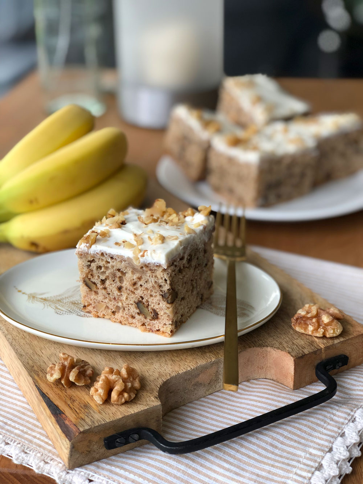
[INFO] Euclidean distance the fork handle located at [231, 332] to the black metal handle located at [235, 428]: 0.065 m
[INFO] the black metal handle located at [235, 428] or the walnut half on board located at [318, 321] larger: the black metal handle
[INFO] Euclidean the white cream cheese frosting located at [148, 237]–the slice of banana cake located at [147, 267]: 0.021 m
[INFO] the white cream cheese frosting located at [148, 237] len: 0.088 m
